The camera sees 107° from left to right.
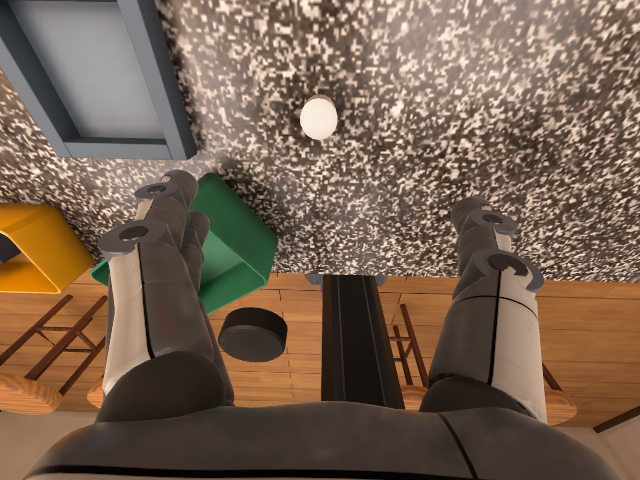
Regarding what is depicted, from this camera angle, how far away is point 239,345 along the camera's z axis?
104.5cm

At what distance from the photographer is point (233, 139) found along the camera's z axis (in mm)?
244

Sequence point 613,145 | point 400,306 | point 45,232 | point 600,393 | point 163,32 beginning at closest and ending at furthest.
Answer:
point 163,32, point 613,145, point 45,232, point 400,306, point 600,393

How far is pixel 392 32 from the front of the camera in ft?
0.631

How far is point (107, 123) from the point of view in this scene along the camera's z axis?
0.770 ft

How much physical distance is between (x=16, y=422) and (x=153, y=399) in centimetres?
579.3

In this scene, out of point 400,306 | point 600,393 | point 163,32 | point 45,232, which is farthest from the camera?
point 600,393

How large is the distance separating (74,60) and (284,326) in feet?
3.403

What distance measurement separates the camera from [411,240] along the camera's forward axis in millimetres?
316

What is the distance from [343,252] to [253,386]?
304.1cm

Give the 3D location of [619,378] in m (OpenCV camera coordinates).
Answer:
(3.098, 1.433, 2.440)

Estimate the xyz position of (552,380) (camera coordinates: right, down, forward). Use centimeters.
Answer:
(136.3, 82.4, 138.3)

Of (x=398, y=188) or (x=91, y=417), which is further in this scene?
(x=91, y=417)

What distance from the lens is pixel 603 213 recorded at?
11.27 inches

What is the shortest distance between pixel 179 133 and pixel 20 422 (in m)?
5.635

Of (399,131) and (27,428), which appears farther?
(27,428)

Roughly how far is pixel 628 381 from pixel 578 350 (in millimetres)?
1063

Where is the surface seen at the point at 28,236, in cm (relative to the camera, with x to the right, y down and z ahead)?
(-32.8, -0.4, 26.6)

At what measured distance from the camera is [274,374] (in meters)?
2.545

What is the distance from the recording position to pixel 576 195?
0.273m

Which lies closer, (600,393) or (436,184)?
(436,184)

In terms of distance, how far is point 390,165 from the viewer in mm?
257

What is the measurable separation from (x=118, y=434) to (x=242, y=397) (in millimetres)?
3608
